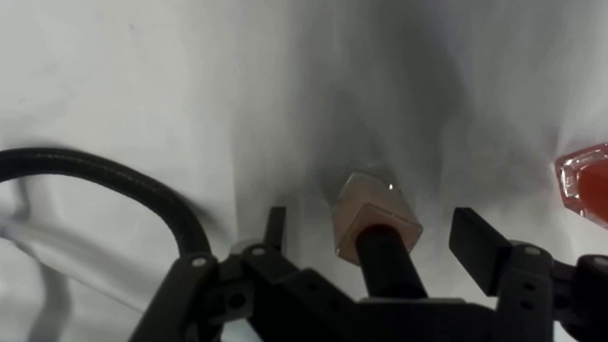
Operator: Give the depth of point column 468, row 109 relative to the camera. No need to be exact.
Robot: 16 cm or so.
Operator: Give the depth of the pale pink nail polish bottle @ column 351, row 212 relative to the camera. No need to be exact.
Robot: 14 cm or so.
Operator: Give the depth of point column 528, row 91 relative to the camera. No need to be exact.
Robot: 16 cm or so.
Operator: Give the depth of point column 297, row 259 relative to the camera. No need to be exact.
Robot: 19 cm or so.
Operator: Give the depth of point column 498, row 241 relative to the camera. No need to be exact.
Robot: 13 cm or so.
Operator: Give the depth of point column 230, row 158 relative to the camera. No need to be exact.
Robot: 17 cm or so.
